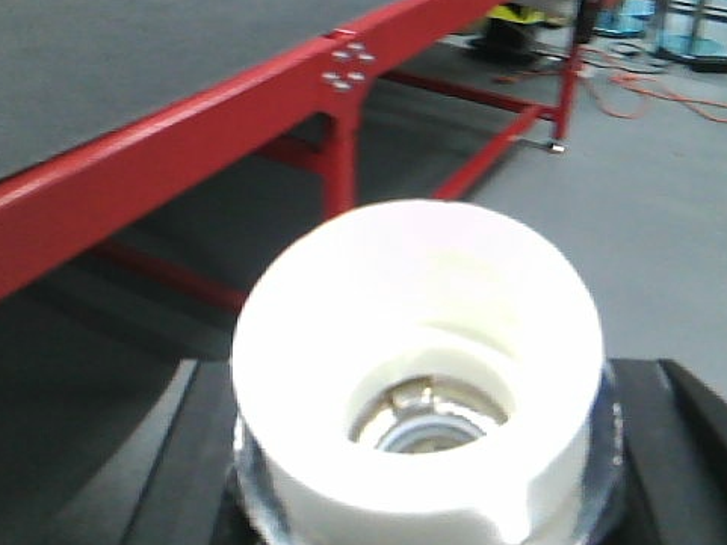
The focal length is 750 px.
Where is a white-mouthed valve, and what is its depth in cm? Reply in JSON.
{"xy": [419, 361], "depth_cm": 12.3}
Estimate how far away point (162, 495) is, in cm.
9.1
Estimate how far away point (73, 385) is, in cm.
156.1
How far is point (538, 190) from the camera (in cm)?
226.9
